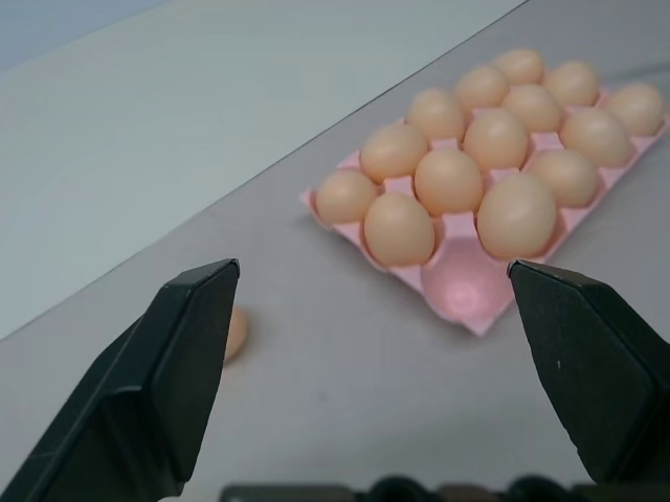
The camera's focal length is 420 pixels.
> Which object has the greater depth, pixel [463, 52] or pixel [373, 146]?
pixel [463, 52]
> is pixel [523, 59] behind pixel [325, 43] depth-wise
Return a boolean.
false
> Measured from the camera, is pixel [226, 15] farther than pixel [478, 221]? Return a boolean.
true
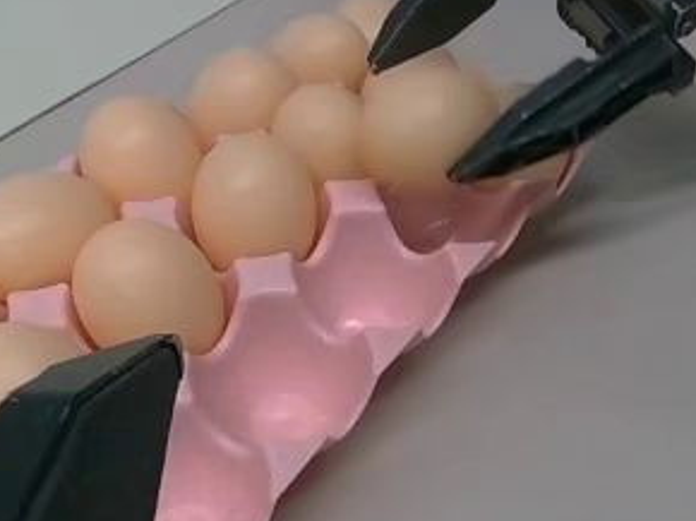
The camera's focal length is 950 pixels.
> Which object has the greater depth, pixel [418, 234] or pixel [54, 255]?
pixel [418, 234]
